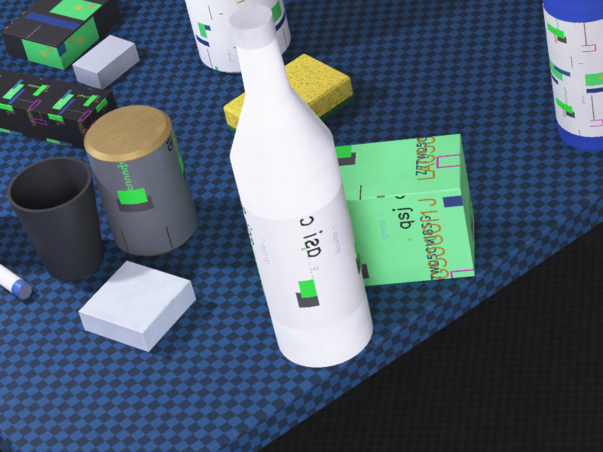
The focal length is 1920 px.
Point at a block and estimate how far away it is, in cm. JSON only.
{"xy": [105, 62], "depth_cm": 181.7}
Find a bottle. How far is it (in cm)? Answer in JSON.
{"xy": [295, 207], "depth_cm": 137.4}
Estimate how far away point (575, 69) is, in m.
1.567
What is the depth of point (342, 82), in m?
1.713
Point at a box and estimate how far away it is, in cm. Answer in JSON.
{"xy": [59, 30], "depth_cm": 185.9}
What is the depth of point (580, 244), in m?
2.505
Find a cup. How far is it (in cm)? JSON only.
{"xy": [59, 215], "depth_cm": 155.4}
